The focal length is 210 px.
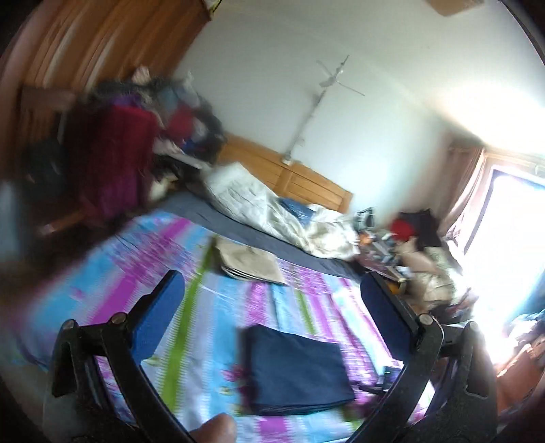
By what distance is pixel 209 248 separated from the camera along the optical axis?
0.88 m

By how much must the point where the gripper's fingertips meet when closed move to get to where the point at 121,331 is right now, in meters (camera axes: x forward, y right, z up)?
(-0.078, -0.053, -0.006)

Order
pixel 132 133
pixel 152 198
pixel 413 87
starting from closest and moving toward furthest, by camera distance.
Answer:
pixel 132 133 < pixel 152 198 < pixel 413 87

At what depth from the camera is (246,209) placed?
1.38 m

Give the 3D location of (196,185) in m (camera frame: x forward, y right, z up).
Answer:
(1.449, -0.533, 0.240)

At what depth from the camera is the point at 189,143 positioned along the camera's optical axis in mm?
1431

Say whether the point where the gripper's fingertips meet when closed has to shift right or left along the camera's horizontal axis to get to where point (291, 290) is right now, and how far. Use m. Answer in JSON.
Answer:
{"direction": "right", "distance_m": 0.097}

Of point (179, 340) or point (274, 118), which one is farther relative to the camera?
point (274, 118)

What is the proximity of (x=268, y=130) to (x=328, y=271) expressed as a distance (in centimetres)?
128.2

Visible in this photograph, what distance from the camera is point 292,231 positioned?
4.674 feet

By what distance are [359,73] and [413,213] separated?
1.63 metres

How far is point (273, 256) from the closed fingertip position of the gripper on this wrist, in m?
0.92

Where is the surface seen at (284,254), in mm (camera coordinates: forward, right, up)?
(1214, 90, -209)

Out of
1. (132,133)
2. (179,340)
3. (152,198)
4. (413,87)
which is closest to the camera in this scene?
(179,340)

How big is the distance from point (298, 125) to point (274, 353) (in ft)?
5.74

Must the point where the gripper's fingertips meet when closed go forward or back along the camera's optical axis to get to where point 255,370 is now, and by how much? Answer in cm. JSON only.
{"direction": "forward", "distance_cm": 28.8}

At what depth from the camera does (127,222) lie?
2.485ft

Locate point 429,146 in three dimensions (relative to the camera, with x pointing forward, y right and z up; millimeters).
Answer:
(1707, 1781, 797)

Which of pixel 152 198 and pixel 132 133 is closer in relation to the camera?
pixel 132 133

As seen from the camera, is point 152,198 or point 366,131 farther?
point 366,131

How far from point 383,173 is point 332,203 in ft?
2.09

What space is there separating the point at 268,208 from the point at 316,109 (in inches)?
40.70

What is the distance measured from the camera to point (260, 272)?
84.5 centimetres

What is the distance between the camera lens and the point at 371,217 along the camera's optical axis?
1.89 metres

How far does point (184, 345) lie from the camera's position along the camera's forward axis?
1.321ft

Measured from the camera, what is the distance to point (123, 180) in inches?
34.14

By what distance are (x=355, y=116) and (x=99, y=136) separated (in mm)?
1957
